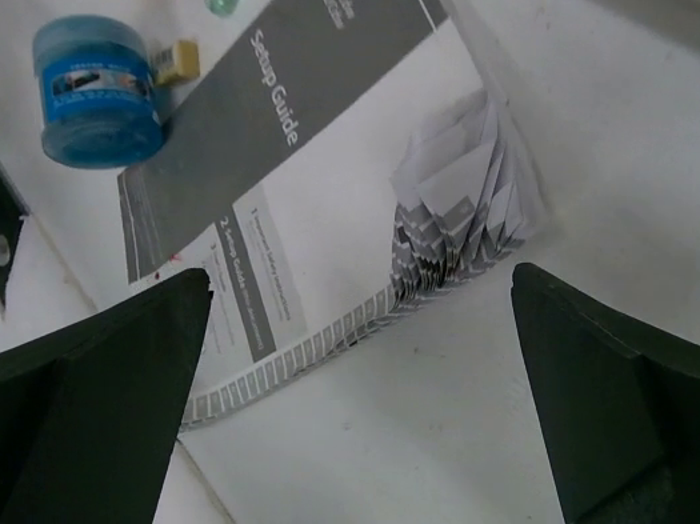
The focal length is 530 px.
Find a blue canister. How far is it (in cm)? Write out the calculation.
Position in the image: (102, 122)
Opposite edges: (90, 15), (104, 166)
Size in pixels = sqrt((104 - 90)**2 + (166 - 15)**2) = 152 px
True size ~ 8.9 cm
Distance from the camera = focal length * true size / size in pixels = 530 * 8.9 / 152 = 31.0 cm
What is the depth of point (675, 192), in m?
0.179
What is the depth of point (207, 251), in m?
0.301
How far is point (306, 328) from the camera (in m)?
0.247
